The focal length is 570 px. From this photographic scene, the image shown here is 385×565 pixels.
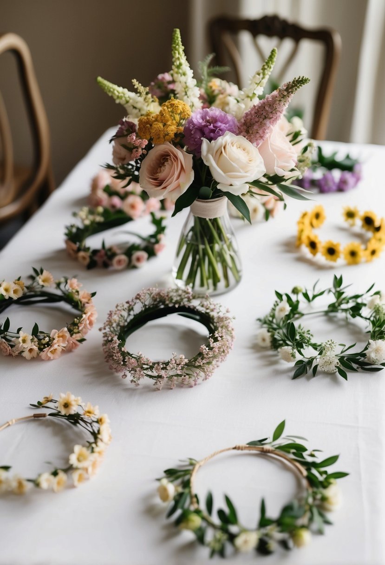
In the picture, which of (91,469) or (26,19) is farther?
(26,19)

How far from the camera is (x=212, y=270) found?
3.74 ft

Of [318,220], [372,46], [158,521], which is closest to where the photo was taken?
[158,521]

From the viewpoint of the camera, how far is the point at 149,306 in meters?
1.06

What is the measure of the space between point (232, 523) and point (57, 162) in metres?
2.68

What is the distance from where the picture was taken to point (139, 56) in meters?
2.71

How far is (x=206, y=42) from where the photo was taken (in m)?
2.57

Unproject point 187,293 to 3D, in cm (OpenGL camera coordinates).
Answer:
(-1, -2, -106)

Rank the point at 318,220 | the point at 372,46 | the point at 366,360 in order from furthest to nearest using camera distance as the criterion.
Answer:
the point at 372,46 > the point at 318,220 > the point at 366,360

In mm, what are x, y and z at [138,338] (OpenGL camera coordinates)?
(-101, -105, -1056)

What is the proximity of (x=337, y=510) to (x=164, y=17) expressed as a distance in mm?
2425

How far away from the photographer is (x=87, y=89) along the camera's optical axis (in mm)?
2826

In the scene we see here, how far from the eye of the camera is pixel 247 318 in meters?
1.11

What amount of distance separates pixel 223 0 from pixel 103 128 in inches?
34.5

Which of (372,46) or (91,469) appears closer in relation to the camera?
(91,469)

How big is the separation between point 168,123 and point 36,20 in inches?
84.4

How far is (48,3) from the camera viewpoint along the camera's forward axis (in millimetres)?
2646

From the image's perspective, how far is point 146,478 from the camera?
0.80 meters

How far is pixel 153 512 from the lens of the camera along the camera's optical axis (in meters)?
0.75

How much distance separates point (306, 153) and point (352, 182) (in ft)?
1.12

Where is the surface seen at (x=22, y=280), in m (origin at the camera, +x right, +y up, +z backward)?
(-0.37, 0.00, -1.22)

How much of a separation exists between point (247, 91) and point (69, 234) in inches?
20.6

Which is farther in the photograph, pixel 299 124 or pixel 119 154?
pixel 299 124
